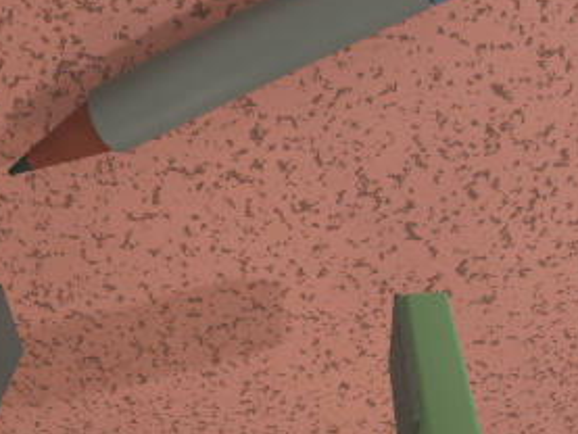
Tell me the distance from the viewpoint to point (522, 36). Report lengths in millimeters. Looks like 123 millimeters.
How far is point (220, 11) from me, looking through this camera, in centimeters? 12.2 centimeters or so.
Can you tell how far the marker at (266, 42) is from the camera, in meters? Around 0.111 meters.
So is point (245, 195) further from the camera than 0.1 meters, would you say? Yes.
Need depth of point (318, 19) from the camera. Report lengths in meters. Maybe 0.108 meters.
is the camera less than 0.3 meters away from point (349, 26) Yes.
